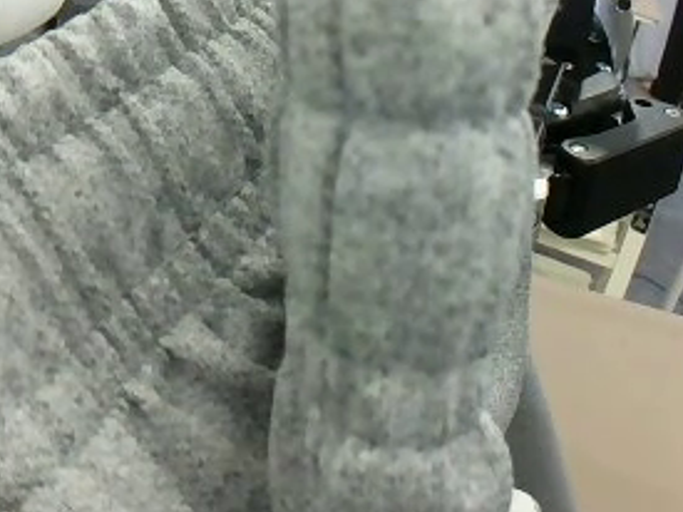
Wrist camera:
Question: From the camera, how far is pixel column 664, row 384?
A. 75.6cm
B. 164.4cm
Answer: A

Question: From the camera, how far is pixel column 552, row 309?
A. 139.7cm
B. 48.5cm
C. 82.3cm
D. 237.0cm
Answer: C

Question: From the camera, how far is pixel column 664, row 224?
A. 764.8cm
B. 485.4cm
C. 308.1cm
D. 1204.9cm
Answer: C

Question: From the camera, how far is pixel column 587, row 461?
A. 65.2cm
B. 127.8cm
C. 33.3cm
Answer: A

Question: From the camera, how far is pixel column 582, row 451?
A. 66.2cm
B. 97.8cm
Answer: A

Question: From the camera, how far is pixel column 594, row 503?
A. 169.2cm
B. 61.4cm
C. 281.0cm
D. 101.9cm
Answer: B

